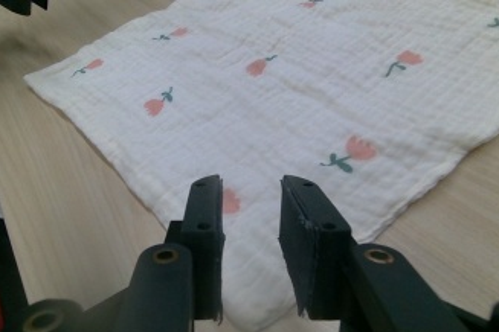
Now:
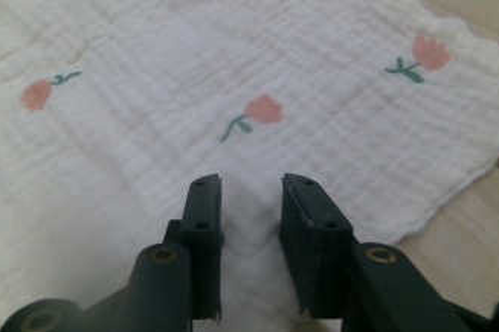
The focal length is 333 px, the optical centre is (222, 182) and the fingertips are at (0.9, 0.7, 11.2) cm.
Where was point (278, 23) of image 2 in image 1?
[401, 14]
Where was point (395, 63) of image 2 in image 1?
[494, 21]
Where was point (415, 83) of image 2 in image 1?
out of view
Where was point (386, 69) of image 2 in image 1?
[488, 25]
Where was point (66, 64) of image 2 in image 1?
[267, 52]
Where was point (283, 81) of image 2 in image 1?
[415, 43]
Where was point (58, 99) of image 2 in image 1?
[271, 68]
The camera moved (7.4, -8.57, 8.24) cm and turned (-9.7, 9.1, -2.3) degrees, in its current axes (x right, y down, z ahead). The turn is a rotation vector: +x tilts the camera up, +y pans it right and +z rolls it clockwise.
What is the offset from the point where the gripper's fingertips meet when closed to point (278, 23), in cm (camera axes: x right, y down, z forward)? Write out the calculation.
Same point in image 1: (401, 14)
Lens distortion: small
With the camera's turn undone = (401, 14) rotated by (9.7, -9.1, 2.3) degrees = (359, -41)
Parallax in x = 359 − 278 = 81 px
Pixels from centre = 359 − 222 = 137 px
Depth = (focal length × move right − pixels from centre × move ahead) / parallax = (333 × 7.4 − 137 × 8.24) / 81 = (2464.2 − 1128.88) / 81 = 1335.32 / 81 = 16.5 cm
Right of the camera = (x − centre x) × depth / focal length = (278 − 222) × 16.5 / 333 = 2.8 cm
Down from the camera = (y − centre y) × depth / focal length = (23 − 182) × 16.5 / 333 = -7.9 cm
From the fingertips = (right, down, depth) − fingertips = (2.8, -7.9, 16.5) − (0.9, 0.7, 11.2) = (1.9, -8.6, 5.3) cm
Would closing now pinch that exact spot? no
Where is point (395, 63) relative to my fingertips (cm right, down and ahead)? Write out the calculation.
Same point in image 1: (494, 21)
Lens distortion: small
With the camera's turn undone = (494, 21) rotated by (9.7, -9.1, 2.3) degrees = (442, -21)
Parallax in y = -21 − 63 = -84 px
Pixels from centre = -21 − 182 = -203 px
Depth = (focal length × move down − pixels from centre × move ahead) / parallax = (333 × (-8.57) − (-203) × 8.24) / (-84) = (-2853.81 − (-1672.72)) / (-84) = -1181.09 / (-84) = 14.1 cm
Right of the camera ≈ 7.5 cm
Down from the camera ≈ -5.1 cm
From the fingertips = (right, down, depth) − fingertips = (7.5, -5.1, 14.1) − (0.9, 0.7, 11.2) = (6.6, -5.8, 2.9) cm
Would closing now pinch that exact spot? no
